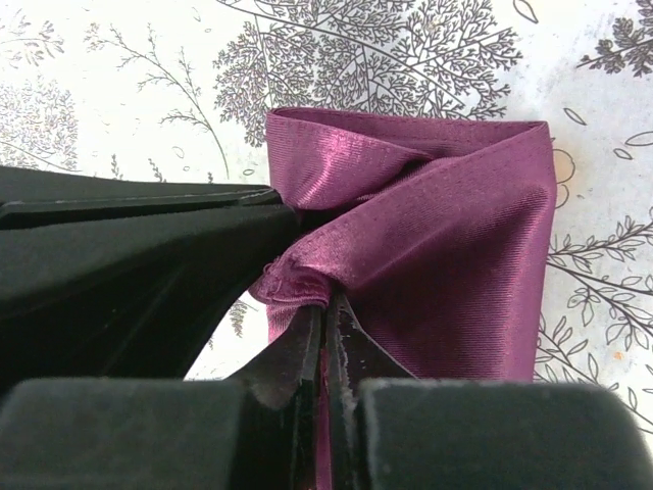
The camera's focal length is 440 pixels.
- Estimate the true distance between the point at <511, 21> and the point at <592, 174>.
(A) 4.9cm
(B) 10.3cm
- A
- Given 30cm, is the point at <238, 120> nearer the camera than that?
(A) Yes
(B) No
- A
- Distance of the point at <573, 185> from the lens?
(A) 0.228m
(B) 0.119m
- B
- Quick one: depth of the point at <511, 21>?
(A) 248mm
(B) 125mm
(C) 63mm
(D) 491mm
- B
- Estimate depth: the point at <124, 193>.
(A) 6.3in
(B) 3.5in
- B
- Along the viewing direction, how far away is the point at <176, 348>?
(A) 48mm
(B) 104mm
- B
